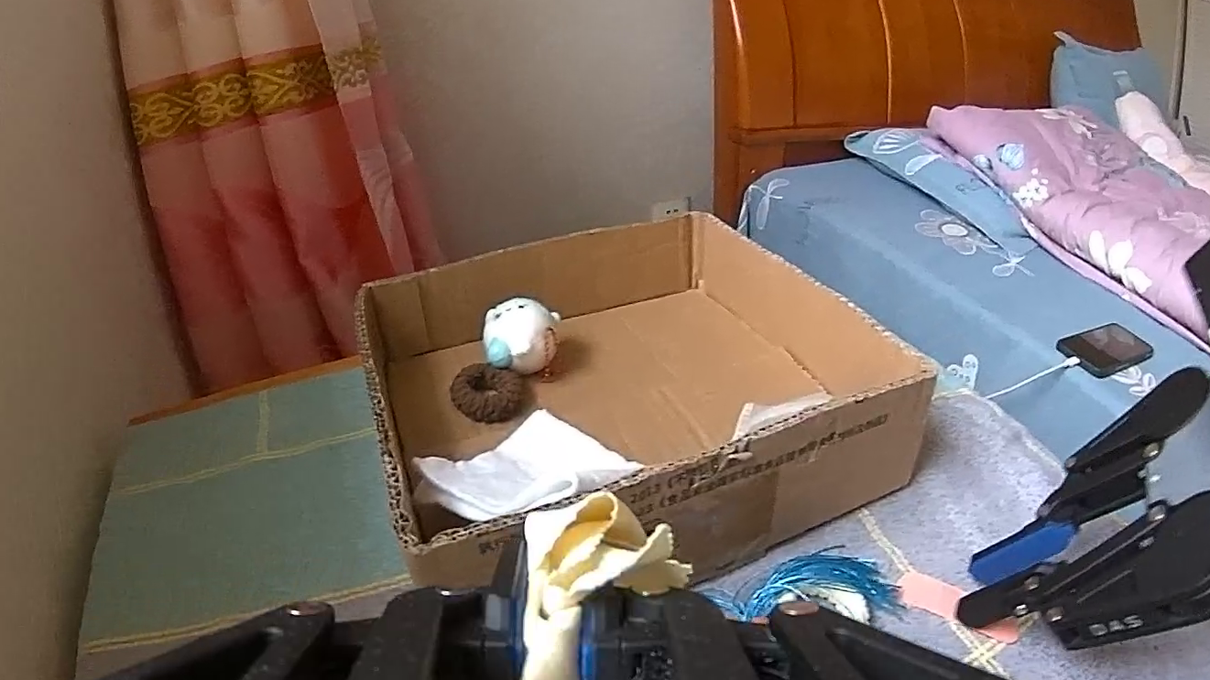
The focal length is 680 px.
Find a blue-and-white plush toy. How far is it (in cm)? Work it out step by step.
Position in the image: (518, 332)
Opposite edges: (515, 371), (524, 297)
Size in pixels = sqrt((524 - 515)**2 + (371 - 297)**2) = 75 px
Physical size ~ 4.5 cm
Depth = focal length * physical size / size in pixels = 680 * 4.5 / 75 = 40.8 cm
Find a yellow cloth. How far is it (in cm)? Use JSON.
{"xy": [590, 543], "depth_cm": 12.1}
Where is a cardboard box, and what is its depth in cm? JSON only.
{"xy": [687, 324], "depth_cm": 47.0}
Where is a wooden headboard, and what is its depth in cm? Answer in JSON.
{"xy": [870, 2], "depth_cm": 106.6}
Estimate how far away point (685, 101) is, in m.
1.23
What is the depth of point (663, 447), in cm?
35.9
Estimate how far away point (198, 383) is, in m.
0.74
